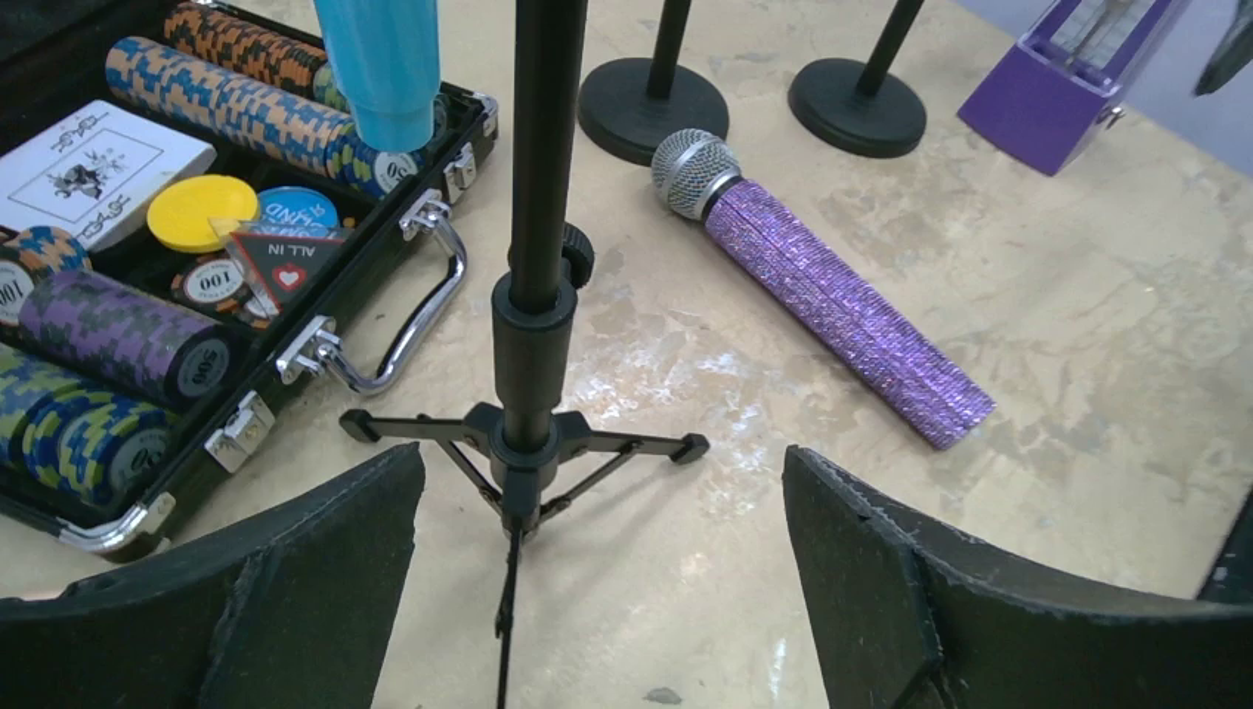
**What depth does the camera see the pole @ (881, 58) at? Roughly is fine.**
0.46 m

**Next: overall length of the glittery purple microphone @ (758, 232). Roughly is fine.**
0.23 m

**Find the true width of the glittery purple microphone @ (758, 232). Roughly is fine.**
0.04 m

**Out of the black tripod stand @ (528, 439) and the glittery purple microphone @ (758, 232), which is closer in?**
the black tripod stand

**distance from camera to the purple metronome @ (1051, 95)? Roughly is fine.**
0.47 m

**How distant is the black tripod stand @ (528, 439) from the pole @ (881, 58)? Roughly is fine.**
0.43 m

